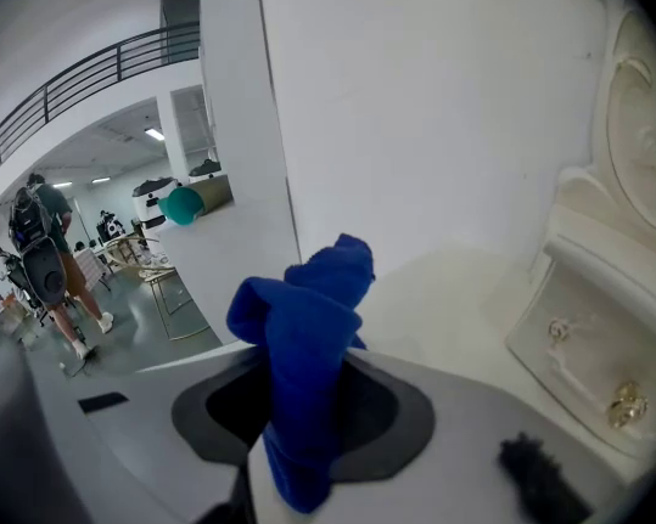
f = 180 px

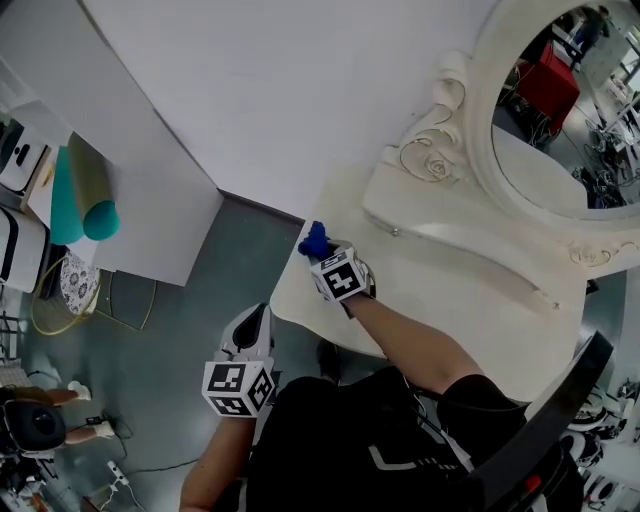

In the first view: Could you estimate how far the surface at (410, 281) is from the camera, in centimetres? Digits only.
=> 18.8
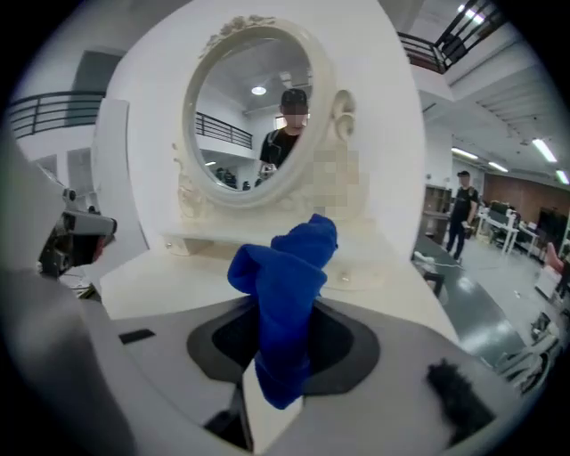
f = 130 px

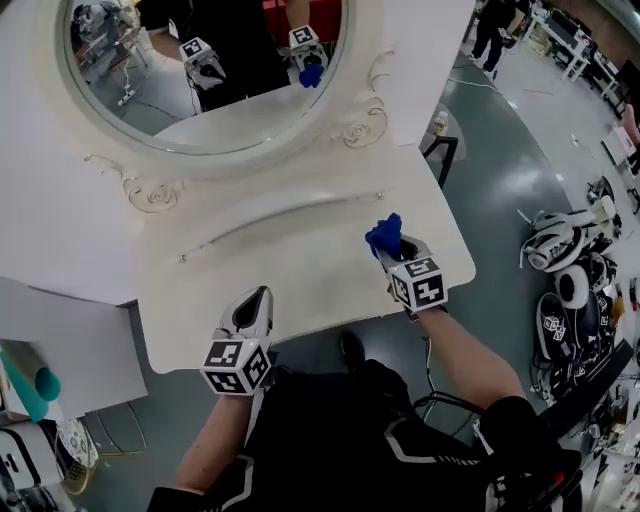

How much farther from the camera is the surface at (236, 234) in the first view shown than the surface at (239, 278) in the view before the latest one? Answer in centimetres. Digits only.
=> 64.3
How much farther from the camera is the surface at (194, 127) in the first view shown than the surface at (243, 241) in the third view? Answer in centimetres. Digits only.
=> 237.6
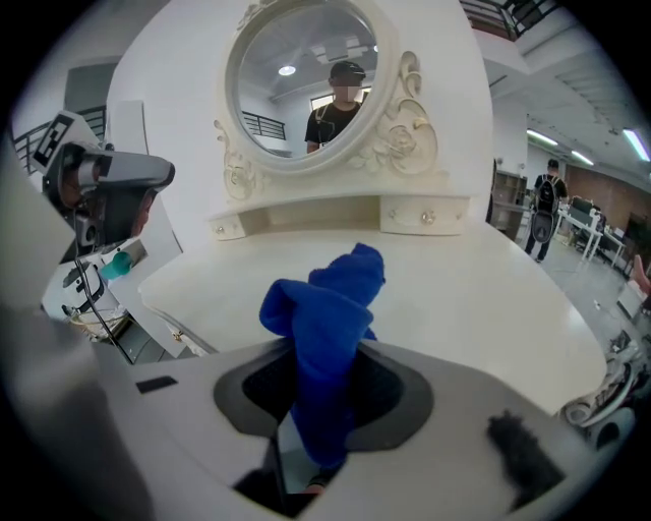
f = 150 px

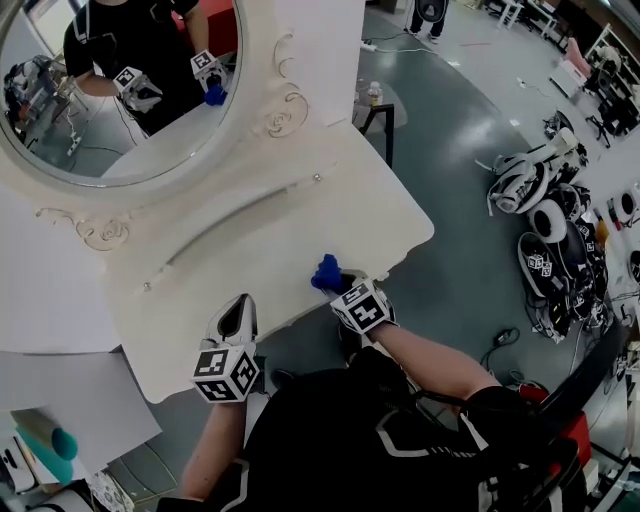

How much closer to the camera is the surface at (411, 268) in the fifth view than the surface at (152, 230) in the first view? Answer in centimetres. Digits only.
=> 131.8
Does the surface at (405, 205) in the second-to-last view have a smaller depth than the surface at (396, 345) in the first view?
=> No
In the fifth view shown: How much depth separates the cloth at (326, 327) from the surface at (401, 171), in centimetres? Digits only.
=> 23.5
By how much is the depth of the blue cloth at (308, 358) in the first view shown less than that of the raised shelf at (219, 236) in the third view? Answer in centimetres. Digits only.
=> 24.1
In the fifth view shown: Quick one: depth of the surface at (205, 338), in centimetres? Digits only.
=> 14.3
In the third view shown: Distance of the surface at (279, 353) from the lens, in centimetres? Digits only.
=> 7.3
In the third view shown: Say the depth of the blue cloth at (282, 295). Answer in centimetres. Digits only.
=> 7.5
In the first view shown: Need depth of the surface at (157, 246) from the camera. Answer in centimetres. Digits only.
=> 162.2
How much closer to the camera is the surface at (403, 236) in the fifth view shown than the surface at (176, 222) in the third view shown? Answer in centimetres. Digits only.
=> 30.9
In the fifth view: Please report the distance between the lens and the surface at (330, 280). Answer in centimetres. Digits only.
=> 9.3
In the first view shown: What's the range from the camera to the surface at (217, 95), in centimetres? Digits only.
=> 45.9
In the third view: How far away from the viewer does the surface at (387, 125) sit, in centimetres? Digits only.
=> 22.2
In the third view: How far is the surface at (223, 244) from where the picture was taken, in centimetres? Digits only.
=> 47.7
